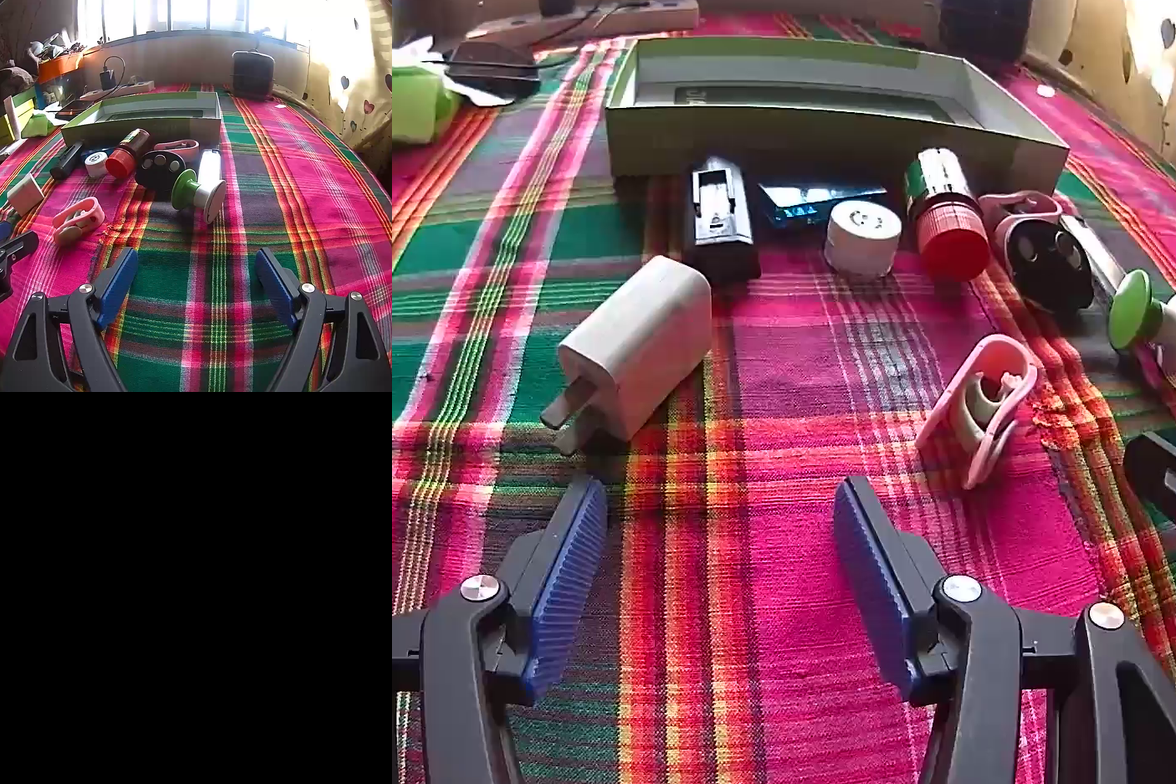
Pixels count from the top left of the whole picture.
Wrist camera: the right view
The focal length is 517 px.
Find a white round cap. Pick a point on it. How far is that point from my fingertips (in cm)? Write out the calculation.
Where the fingertips would meet: at (717, 490), depth ≈ 13.1 cm
White round cap: at (860, 239), depth ≈ 17.3 cm
Ahead = object depth - fingertip depth = 17.3 - 13.1 = 4.2 cm
Right of the fingertips ≈ 5.0 cm
Down from the fingertips ≈ -7.6 cm
Total distance = √(ahead² + right² + down²) = √(4.2² + 5.0² + (-7.6)²) = 10.0 cm
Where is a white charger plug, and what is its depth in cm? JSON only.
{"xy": [637, 356], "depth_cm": 12.1}
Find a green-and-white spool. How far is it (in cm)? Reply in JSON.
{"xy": [1152, 311], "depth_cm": 14.2}
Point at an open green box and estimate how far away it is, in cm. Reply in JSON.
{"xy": [829, 134], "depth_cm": 21.6}
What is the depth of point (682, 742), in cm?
8.6
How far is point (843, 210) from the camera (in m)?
0.184
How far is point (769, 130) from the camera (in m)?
0.214
